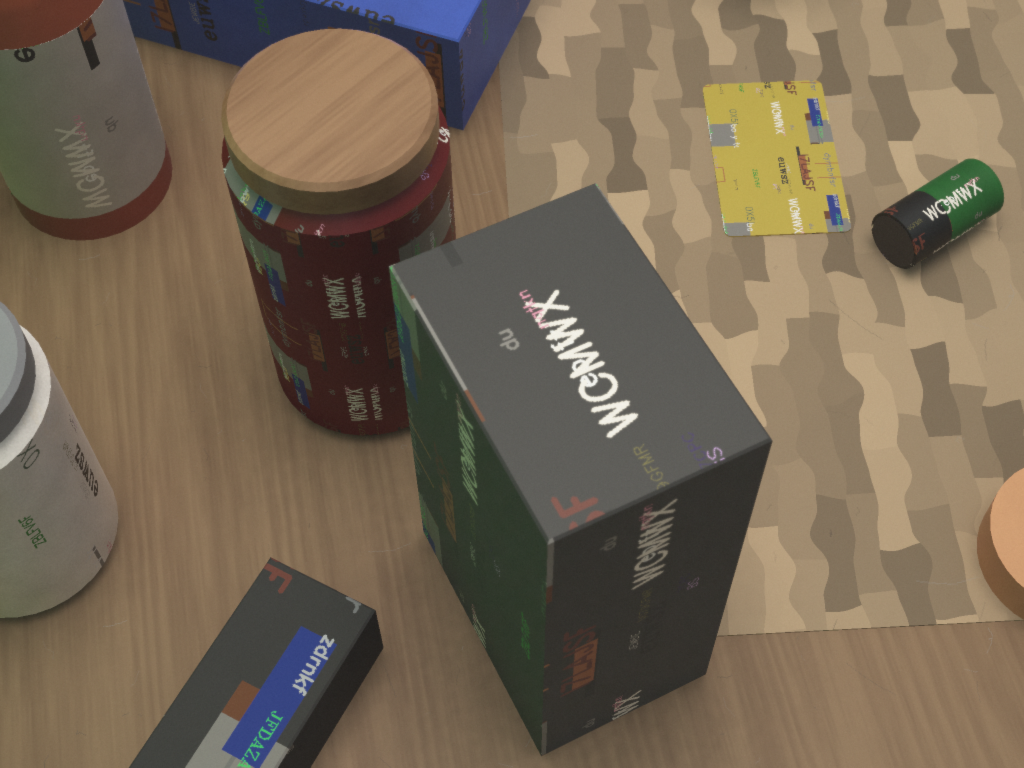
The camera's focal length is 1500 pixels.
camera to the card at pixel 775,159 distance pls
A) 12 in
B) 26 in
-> B
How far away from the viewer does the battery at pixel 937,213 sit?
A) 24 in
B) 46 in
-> A
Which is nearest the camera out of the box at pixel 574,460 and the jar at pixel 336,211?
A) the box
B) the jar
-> A
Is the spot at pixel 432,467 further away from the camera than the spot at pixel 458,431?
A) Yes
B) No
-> A
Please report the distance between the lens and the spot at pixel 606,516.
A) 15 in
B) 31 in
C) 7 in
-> A
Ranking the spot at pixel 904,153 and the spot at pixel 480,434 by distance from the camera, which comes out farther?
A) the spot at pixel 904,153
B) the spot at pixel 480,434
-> A
